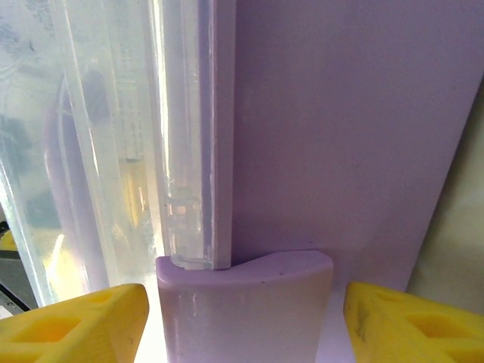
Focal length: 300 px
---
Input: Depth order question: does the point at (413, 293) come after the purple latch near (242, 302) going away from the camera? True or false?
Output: true
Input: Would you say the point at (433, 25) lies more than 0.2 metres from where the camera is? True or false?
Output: false
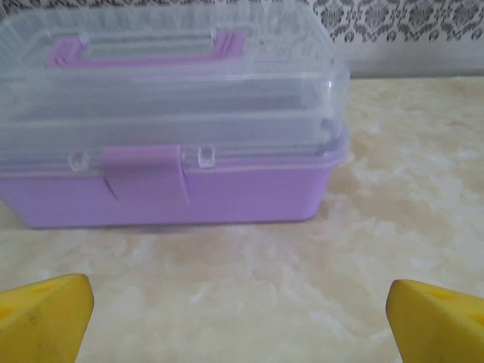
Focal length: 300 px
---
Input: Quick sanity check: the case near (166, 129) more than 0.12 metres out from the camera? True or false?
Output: true
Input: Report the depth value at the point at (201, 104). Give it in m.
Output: 0.176 metres
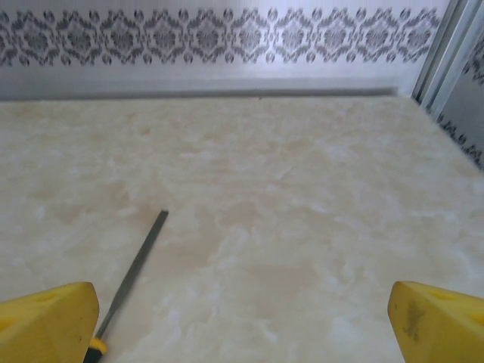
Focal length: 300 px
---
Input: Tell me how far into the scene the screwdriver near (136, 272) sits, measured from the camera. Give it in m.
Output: 0.226 metres
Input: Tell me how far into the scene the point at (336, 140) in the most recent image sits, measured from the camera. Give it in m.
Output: 0.353 metres
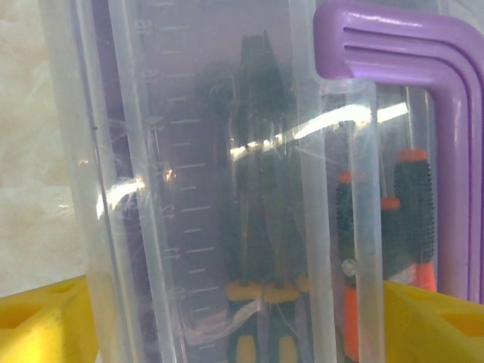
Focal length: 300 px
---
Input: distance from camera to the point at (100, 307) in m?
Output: 0.087 metres
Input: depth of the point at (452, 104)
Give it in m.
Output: 0.082 metres
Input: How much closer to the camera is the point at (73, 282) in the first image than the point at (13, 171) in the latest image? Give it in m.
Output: 0.032 metres
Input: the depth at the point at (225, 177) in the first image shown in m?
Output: 0.075 metres
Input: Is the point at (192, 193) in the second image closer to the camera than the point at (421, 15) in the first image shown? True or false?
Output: false
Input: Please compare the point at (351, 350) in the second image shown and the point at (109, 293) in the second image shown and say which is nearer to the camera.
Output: the point at (351, 350) in the second image shown
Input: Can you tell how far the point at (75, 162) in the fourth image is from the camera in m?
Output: 0.181 metres
